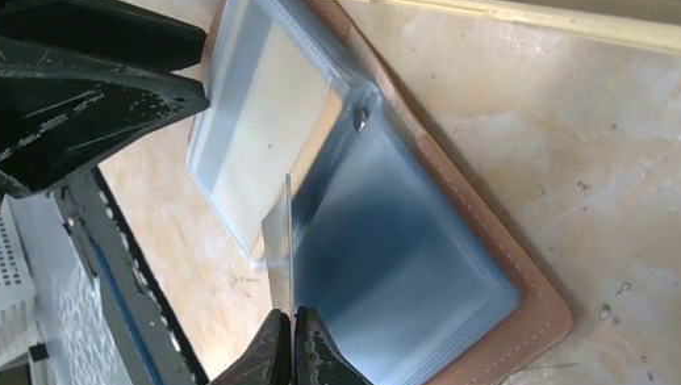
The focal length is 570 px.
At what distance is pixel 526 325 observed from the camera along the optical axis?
13.4 cm

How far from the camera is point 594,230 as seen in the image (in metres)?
0.120

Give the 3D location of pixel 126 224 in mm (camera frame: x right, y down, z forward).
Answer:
(-152, 23, 396)

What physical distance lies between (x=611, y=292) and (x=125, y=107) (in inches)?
6.54

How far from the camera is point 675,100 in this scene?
0.344ft

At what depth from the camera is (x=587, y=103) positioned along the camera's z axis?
118mm

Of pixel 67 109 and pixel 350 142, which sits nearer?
pixel 350 142

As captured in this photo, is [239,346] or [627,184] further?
[239,346]

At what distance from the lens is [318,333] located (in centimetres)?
11.9

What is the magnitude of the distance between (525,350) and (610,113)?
58mm

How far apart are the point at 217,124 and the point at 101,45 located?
5.3cm

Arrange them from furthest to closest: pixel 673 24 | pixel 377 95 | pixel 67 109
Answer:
pixel 67 109 > pixel 377 95 > pixel 673 24

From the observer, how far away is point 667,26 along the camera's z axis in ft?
0.210

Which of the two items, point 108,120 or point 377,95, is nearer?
point 377,95

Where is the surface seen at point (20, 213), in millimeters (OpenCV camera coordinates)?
(-460, 30, 790)

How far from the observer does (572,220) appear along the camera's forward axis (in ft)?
0.406

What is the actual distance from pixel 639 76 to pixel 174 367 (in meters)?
0.332

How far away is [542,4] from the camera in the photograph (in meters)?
0.078

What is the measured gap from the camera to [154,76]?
19.7cm

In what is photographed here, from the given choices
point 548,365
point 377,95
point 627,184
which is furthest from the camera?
point 377,95

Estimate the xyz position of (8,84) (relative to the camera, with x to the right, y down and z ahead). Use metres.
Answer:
(-0.113, -0.037, 0.189)

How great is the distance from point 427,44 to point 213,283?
186 mm

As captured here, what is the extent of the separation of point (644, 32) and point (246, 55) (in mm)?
147
